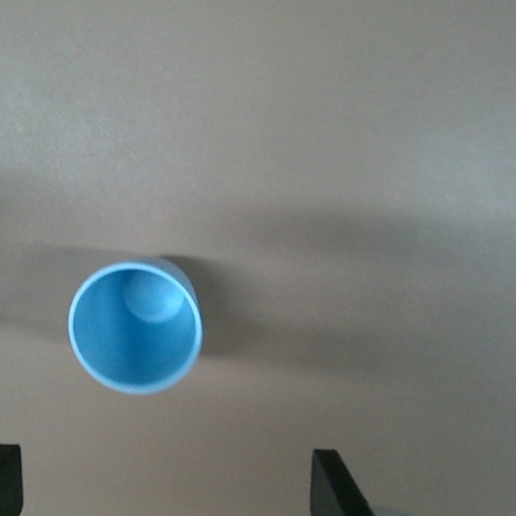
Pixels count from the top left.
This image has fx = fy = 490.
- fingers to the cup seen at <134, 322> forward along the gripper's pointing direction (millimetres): 218
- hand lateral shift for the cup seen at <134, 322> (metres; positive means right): -0.040
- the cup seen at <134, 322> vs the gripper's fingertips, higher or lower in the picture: higher
